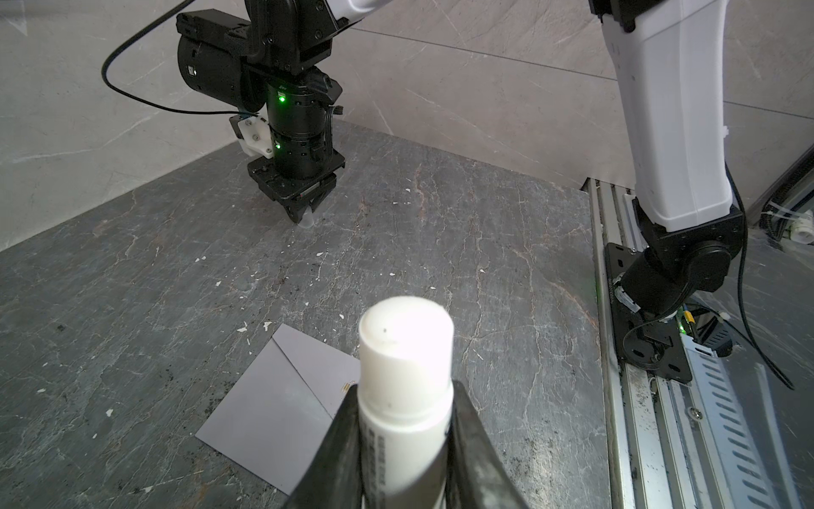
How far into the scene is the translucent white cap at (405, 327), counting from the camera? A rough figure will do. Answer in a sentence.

Seen from the camera, the translucent white cap at (405, 327) lies at a depth of 7 centimeters.

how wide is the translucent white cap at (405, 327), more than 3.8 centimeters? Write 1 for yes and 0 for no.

0

